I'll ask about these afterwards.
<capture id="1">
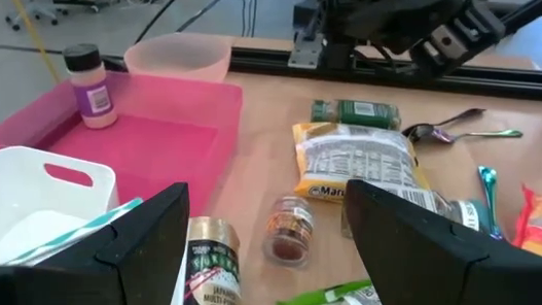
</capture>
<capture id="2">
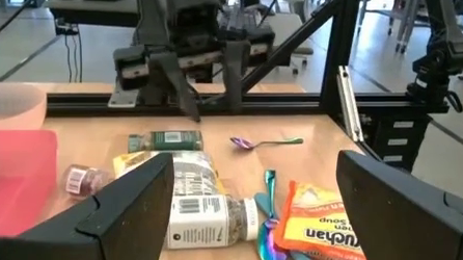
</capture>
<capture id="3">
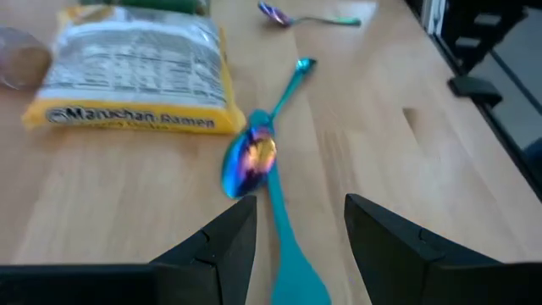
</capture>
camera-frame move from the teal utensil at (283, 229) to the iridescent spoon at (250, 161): 2.2 cm to the left, 4.4 cm up and 0.4 cm forward
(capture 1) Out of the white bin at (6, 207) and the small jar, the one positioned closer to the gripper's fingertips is the white bin.
